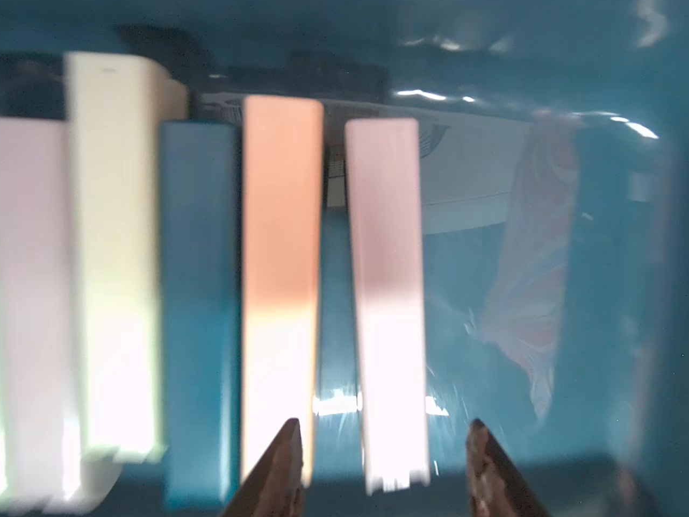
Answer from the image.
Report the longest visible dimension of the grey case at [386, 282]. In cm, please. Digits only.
13.9
